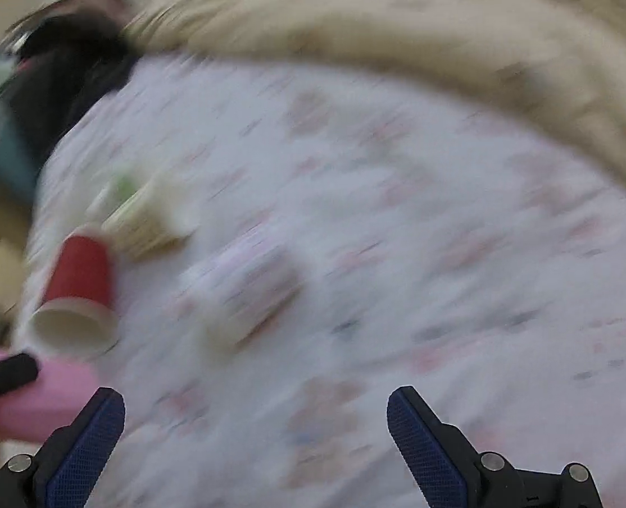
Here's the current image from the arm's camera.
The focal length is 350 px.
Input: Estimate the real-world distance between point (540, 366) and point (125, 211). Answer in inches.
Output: 14.8 in
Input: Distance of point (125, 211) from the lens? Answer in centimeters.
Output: 30.5 cm
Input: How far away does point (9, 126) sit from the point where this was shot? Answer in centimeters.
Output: 45.9 cm
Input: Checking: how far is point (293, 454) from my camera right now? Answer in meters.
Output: 0.204 m
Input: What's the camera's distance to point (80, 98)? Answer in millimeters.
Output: 757 mm
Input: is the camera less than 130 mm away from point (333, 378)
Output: no
